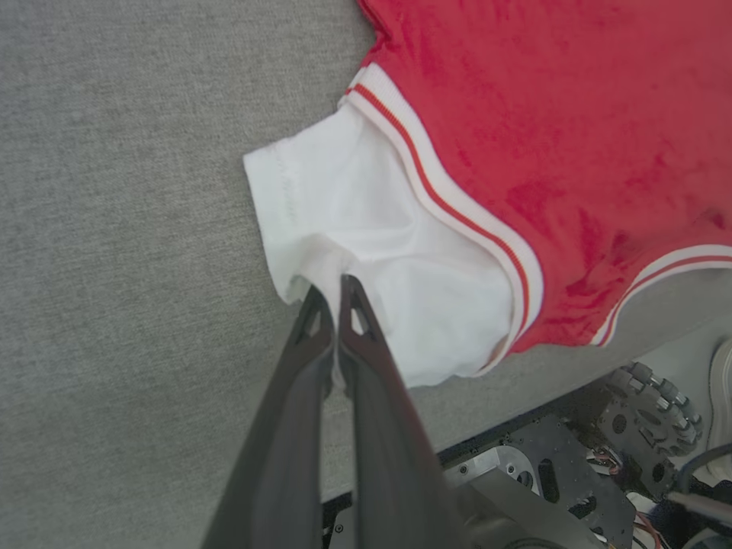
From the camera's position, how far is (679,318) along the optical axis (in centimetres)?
25.8

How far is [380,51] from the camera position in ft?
0.477

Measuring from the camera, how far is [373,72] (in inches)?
5.48

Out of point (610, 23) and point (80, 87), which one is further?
point (610, 23)

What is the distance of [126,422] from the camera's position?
0.427ft

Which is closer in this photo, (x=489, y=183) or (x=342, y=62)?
(x=342, y=62)

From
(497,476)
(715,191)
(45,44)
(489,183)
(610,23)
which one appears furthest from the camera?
(497,476)

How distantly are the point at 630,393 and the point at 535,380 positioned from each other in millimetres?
374

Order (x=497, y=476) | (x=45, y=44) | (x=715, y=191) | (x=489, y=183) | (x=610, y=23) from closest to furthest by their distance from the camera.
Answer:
(x=45, y=44) < (x=489, y=183) < (x=610, y=23) < (x=715, y=191) < (x=497, y=476)

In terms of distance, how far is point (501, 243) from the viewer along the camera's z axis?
0.159 metres

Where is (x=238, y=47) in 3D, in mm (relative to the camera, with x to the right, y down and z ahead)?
(-48, -86, 132)

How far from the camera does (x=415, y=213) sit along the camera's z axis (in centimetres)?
15.4

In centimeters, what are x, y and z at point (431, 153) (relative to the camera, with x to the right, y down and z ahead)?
(2.6, -4.9, 15.4)

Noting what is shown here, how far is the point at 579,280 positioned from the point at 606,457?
0.434 meters

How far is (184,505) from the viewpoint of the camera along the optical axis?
0.145m

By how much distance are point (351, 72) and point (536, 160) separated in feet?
0.309

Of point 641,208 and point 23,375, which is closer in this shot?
point 23,375

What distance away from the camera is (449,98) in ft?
0.528

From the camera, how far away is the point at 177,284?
13.1 cm

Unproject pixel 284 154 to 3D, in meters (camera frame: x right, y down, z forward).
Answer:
(-0.030, -0.045, 0.133)

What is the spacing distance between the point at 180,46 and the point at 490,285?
0.149 meters

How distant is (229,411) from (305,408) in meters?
0.095

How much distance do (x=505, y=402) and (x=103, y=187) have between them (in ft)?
0.694
